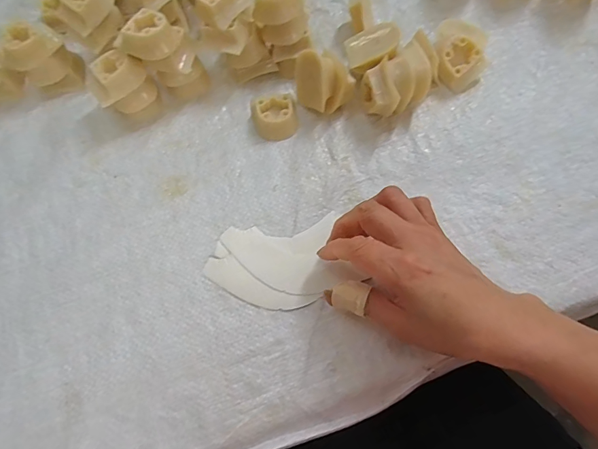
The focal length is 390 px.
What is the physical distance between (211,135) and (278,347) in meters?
0.188

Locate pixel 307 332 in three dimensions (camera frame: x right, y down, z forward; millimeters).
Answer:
(6, 78, 285)

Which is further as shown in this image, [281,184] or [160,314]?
[281,184]

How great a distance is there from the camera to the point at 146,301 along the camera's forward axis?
11.69 inches

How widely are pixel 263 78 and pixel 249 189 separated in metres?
0.112

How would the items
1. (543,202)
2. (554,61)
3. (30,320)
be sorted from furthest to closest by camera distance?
(554,61) > (543,202) > (30,320)

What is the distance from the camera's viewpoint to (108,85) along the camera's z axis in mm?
313

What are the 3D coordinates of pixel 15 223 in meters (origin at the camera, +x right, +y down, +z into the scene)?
(-0.228, -0.001, 0.317)

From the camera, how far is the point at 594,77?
36.1 centimetres

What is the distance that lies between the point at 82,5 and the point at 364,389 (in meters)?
0.370

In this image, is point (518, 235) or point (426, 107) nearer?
point (518, 235)

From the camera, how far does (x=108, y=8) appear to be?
340mm

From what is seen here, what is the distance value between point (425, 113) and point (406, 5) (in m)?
0.127

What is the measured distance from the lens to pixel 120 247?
1.021ft

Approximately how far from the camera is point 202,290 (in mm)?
299

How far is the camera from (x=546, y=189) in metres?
0.325

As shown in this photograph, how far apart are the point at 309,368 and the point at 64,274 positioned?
20.1 cm

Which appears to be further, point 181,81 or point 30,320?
point 181,81

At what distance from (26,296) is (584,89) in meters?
0.497

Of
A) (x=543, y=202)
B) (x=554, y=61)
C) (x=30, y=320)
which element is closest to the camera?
(x=30, y=320)

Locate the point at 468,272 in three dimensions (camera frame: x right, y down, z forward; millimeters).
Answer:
(103, 29, 240)

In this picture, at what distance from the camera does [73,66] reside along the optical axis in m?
0.360

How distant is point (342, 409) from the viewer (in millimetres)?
275
